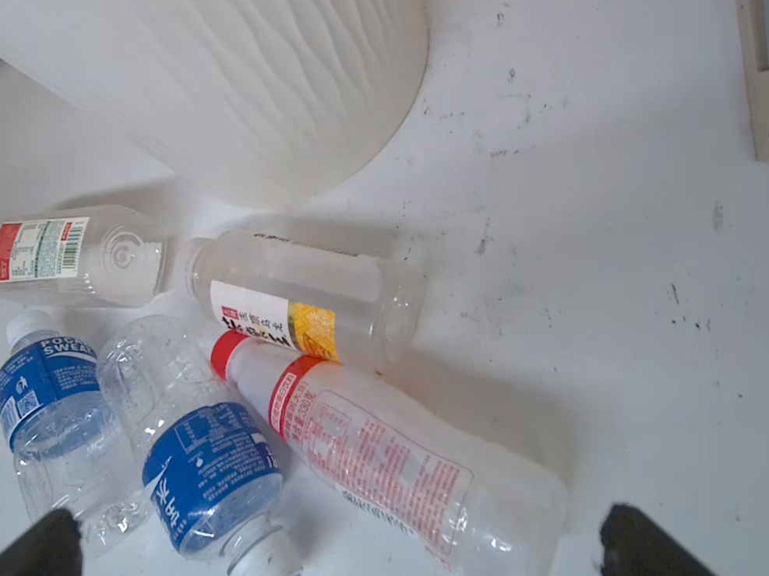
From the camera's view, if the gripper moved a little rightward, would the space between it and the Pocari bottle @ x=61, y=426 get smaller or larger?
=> larger
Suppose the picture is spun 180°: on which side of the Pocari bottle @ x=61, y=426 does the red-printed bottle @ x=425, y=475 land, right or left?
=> left
